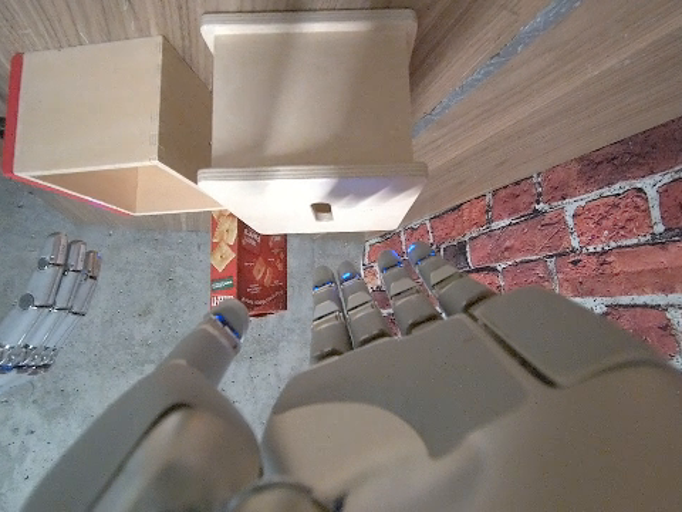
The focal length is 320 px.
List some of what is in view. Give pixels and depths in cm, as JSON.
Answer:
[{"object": "box", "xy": [311, 115], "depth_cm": 22.8}]

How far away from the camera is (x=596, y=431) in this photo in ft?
0.148

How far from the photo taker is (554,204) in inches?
18.51

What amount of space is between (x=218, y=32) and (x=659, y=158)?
0.485m

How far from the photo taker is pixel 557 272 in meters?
0.470

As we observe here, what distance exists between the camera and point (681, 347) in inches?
13.14

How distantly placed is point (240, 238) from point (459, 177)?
14.18 inches

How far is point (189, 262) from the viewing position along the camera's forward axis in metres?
0.744

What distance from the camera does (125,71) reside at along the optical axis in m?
0.250

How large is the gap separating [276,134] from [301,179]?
0.135ft

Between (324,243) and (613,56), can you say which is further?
(324,243)

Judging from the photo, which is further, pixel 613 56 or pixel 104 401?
pixel 104 401

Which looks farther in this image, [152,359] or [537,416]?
[152,359]

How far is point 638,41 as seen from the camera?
0.806ft

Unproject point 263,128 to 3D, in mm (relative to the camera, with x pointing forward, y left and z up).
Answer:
(230, 55, 83)

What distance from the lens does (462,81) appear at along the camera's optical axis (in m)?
0.289

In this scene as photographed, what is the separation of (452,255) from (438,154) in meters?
0.300

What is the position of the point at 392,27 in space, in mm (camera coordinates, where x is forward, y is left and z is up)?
(224, -37, 147)
